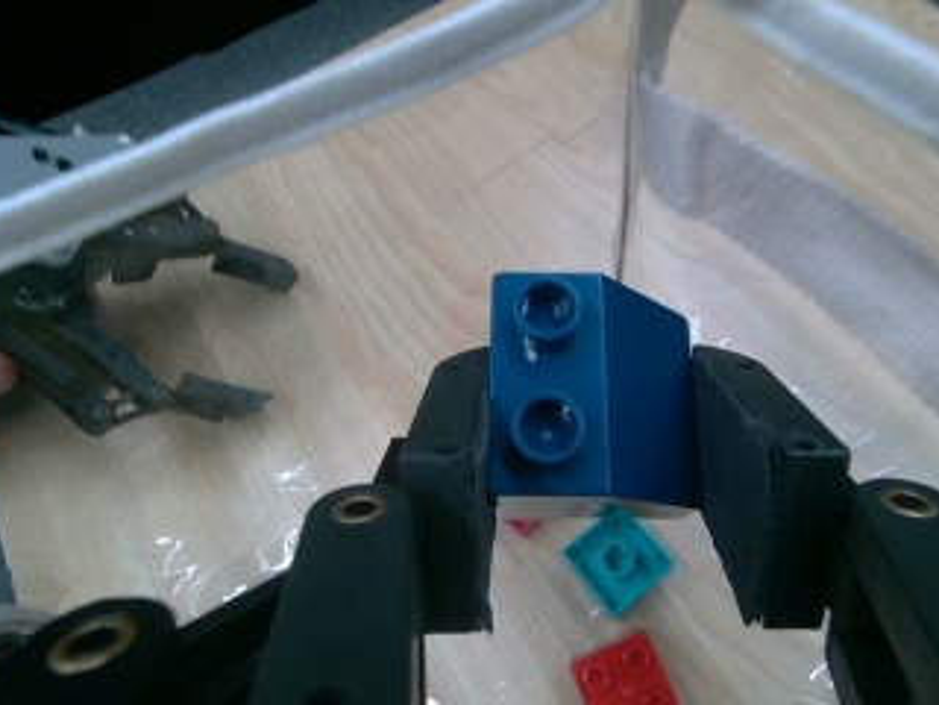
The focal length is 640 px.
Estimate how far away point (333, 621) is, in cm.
5.3
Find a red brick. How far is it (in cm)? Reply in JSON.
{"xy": [632, 677], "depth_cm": 23.1}
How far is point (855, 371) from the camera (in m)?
0.298
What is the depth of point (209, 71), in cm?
124.4
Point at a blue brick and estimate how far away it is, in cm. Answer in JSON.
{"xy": [594, 368], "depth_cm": 9.1}
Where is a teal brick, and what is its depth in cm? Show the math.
Pixel: (620, 556)
Edges: (586, 529), (648, 591)
Span in pixels = √((648 − 586)² + (591 − 529)²) = 88 px
Physical span ≈ 3.3 cm
Depth = focal length × physical span ÷ span in pixels = 640 × 3.3 ÷ 88 = 24.0 cm
